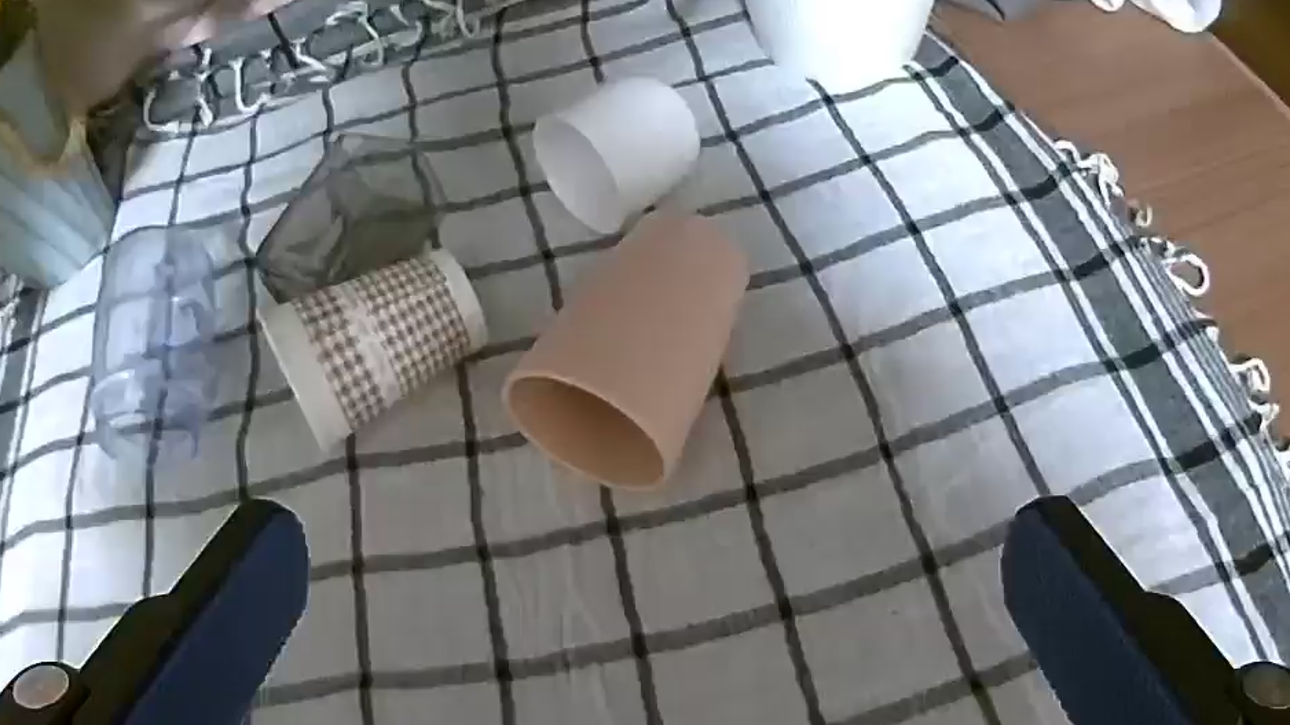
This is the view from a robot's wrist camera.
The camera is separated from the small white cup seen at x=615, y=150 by 16 in.
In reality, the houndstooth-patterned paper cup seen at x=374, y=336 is 2 in wide.
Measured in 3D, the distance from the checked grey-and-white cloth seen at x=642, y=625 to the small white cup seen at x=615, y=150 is 8 in.
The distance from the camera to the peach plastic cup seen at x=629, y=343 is 12 in.
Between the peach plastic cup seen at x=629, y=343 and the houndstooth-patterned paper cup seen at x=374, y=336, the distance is 5 in.
